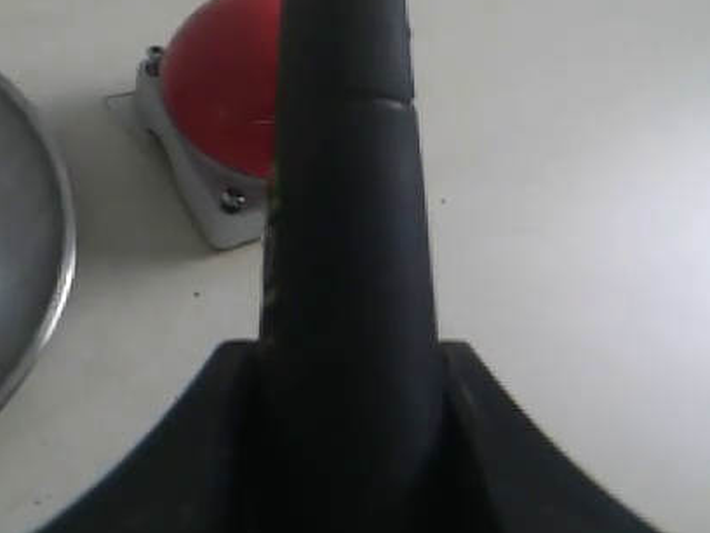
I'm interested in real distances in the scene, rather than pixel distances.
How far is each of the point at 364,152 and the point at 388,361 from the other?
0.084ft

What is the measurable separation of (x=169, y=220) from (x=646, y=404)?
206mm

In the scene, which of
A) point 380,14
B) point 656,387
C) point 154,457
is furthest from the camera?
point 656,387

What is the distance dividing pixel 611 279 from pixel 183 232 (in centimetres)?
19.1

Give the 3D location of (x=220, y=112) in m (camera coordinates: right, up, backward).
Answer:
(-0.048, 0.055, -0.300)

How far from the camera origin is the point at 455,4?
1.475ft

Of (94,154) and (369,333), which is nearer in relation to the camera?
(369,333)

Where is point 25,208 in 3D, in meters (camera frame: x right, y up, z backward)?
(-0.118, 0.021, -0.304)

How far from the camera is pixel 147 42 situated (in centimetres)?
37.1

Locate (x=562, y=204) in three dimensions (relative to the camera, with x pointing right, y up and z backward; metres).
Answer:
(0.097, 0.029, -0.402)

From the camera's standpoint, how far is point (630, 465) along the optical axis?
34.5 cm

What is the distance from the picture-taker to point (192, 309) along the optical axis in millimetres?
316

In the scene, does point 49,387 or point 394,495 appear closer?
point 394,495

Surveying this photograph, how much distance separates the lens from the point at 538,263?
1.245 feet

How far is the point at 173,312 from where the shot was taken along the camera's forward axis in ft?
1.028

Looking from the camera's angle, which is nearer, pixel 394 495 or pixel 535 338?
pixel 394 495

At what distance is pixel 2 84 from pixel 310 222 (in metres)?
0.259

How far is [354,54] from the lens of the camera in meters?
0.109

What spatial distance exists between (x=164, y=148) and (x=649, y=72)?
11.03 inches

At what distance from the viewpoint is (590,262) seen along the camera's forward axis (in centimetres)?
39.0

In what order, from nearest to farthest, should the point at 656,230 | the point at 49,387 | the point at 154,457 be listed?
1. the point at 154,457
2. the point at 49,387
3. the point at 656,230

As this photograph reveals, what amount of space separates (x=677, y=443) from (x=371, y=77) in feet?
0.965

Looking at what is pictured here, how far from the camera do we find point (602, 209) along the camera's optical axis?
1.340ft
